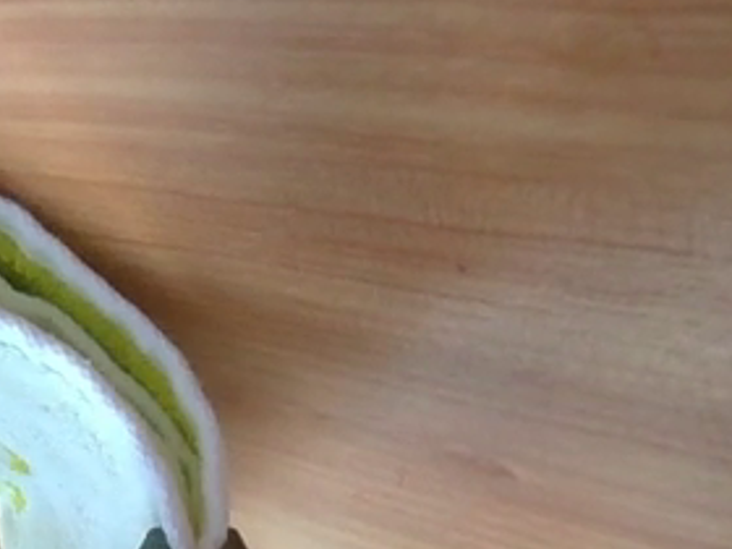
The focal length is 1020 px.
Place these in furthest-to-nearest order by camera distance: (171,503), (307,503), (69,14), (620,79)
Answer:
(307,503) > (171,503) > (69,14) > (620,79)

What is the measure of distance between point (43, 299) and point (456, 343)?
60mm

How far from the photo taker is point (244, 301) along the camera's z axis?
0.437 ft

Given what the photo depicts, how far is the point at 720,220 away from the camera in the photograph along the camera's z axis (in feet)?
0.283

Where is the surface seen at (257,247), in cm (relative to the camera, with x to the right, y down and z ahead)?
(-1.3, -0.3, 12.1)

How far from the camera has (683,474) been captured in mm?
117

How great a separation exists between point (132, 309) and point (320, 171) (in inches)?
1.80

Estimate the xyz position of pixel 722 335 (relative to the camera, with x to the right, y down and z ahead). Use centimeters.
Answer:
(3.2, 0.6, 9.7)

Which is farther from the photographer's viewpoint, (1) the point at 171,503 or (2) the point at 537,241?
(1) the point at 171,503

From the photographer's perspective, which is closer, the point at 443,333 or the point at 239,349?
the point at 443,333

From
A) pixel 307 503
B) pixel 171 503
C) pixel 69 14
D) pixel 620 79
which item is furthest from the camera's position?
pixel 307 503

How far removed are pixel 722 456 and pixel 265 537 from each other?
0.120m

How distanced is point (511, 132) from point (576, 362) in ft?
0.102

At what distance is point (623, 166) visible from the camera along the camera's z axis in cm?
8.6

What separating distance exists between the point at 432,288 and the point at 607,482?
0.036 meters

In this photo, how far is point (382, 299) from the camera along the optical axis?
11.7 cm

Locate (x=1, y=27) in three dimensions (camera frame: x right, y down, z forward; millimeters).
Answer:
(-40, -27, 109)

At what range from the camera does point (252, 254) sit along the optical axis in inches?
4.84

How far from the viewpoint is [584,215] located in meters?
0.092

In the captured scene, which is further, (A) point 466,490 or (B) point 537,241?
(A) point 466,490

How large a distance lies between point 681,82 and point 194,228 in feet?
0.209

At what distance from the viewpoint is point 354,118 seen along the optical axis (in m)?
0.096

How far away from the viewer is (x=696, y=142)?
0.081 meters
